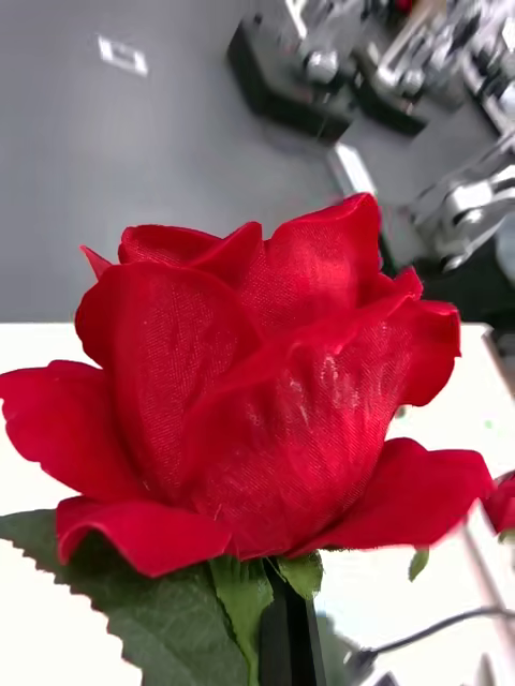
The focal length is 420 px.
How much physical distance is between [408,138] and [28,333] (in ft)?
12.586

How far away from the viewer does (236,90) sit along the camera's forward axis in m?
2.417

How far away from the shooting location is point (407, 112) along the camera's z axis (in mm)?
3375

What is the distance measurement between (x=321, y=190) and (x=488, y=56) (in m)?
0.966

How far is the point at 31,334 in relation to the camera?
0.411m

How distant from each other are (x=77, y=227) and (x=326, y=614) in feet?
4.590

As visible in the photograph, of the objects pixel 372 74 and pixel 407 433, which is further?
pixel 372 74

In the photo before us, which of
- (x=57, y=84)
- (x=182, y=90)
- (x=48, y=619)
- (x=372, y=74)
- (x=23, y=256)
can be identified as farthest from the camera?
(x=372, y=74)

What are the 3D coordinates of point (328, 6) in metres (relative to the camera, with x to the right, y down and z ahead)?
(0.394, -1.805, 2.226)

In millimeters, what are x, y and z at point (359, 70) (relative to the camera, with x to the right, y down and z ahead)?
(828, -2167, 3296)

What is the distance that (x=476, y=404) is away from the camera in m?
0.788

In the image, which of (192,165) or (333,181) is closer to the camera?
(192,165)

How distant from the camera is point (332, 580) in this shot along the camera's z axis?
1.513 ft

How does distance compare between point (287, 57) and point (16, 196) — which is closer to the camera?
point (16, 196)

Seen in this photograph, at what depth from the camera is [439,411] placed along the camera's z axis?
2.343 feet

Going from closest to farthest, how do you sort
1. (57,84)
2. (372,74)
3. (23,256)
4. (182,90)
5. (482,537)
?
(482,537), (23,256), (57,84), (182,90), (372,74)

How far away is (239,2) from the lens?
2.985 meters

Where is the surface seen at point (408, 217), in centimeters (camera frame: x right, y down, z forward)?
(89.4, -74.0, 245.1)

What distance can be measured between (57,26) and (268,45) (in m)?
1.185

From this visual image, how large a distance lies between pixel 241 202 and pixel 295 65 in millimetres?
1192

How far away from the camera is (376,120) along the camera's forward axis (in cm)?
331.7

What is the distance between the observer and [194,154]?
6.443 ft

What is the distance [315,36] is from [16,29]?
1.513 metres
